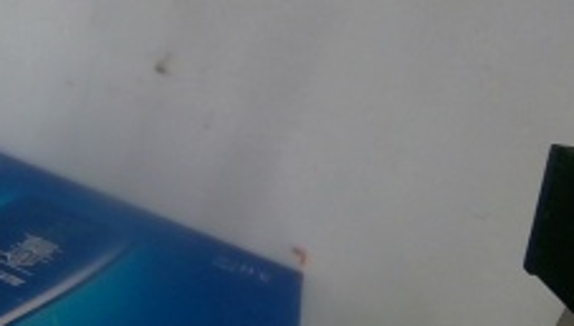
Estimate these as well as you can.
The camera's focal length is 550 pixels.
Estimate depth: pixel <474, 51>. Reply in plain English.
The camera is 0.302 metres from pixel <474, 51>.

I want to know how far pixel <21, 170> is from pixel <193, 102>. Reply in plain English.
My estimate is 0.113 metres.

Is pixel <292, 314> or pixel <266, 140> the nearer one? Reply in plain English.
That's pixel <292, 314>.

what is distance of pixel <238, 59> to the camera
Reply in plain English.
Around 0.307 metres.

